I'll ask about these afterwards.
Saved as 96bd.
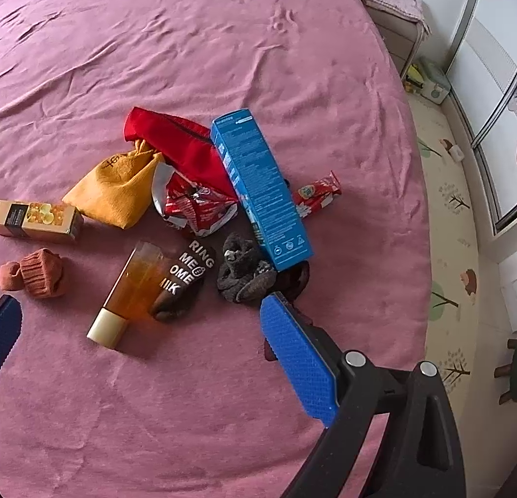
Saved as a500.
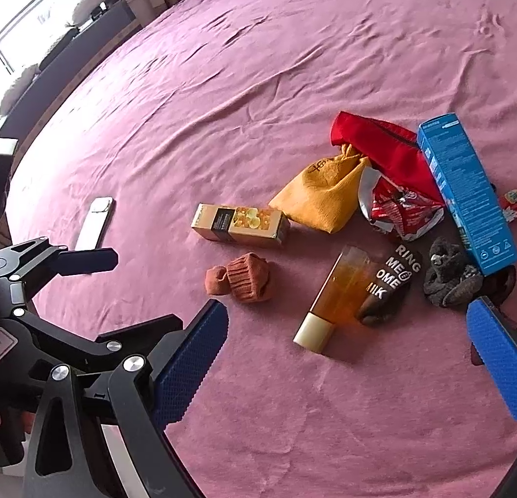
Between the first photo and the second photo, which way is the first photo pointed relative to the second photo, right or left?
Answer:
right
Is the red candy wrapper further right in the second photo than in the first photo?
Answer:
yes
